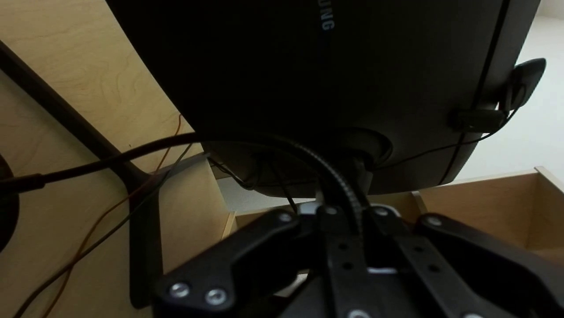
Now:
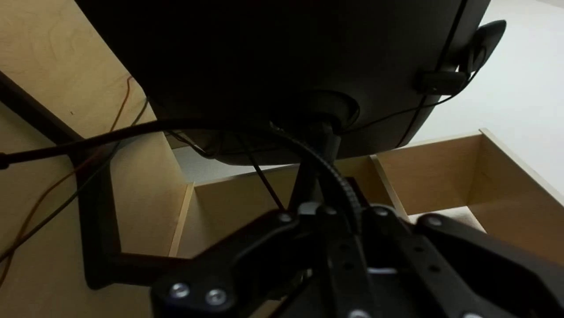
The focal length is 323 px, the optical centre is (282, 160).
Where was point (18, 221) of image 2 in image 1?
[78, 240]
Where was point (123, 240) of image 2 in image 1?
[165, 264]
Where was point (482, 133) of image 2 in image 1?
[537, 172]
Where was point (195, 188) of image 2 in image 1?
[236, 217]
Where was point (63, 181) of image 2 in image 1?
[118, 205]
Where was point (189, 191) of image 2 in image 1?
[230, 219]
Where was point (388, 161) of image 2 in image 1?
[432, 198]
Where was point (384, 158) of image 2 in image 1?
[427, 195]
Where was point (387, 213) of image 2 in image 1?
on the gripper
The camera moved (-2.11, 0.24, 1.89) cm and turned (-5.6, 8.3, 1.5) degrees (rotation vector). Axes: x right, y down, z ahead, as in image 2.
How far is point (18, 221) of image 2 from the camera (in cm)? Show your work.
In image 1: (78, 240)
Lens distortion: small
Corrected for the turn = (78, 240) rotated by (5.6, -8.3, -1.5) degrees = (13, 220)
Disparity in x = 13 - 18 = -5 px, too small to triangulate
Depth ≈ 35.5 cm
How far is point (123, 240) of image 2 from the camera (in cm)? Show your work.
In image 1: (165, 264)
Lens distortion: small
Corrected for the turn = (165, 264) rotated by (5.6, -8.3, -1.5) degrees = (115, 239)
Disparity in x = 115 - 123 = -8 px, too small to triangulate
Depth ≈ 55.1 cm
